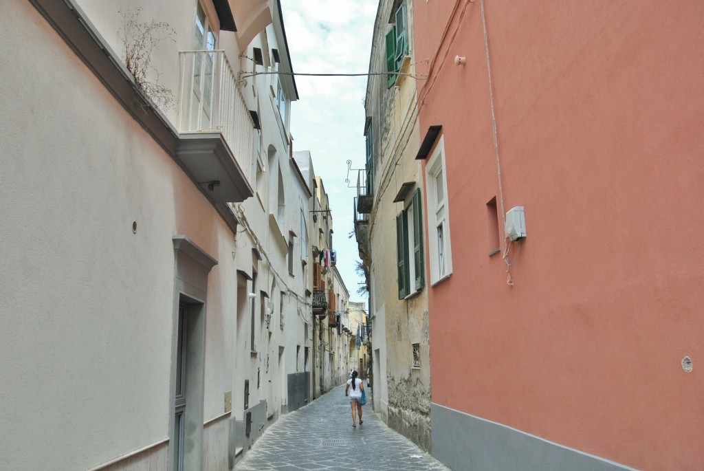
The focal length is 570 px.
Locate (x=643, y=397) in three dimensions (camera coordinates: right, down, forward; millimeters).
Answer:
(1719, 956, 3385)

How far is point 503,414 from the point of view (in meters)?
5.88

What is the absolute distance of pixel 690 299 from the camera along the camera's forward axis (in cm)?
295

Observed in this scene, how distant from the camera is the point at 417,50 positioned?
33.3ft

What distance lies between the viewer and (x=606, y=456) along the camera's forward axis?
12.6 feet

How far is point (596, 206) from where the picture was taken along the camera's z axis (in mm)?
3932

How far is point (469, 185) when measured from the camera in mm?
6887

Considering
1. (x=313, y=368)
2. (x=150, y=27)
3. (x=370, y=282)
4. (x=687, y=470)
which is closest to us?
(x=687, y=470)

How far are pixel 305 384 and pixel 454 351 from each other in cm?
1493

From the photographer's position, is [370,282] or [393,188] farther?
[370,282]

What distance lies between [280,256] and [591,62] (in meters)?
13.1

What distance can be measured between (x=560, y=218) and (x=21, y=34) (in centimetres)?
377

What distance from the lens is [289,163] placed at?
1912 cm

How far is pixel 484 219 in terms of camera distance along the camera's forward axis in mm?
6324

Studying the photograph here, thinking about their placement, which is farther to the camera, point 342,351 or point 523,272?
point 342,351

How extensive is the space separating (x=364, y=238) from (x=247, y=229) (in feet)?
41.6

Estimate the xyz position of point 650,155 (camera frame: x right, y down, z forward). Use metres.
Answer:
(1.70, -0.46, 3.28)

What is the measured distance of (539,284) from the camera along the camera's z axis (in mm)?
4957

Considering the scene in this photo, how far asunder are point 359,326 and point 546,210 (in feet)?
133

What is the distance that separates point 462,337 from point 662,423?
14.0ft

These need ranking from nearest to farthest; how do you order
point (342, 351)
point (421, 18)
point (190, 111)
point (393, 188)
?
point (190, 111), point (421, 18), point (393, 188), point (342, 351)

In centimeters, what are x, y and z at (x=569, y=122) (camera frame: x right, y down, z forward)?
(164, -85, 432)

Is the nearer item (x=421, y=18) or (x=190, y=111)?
(x=190, y=111)
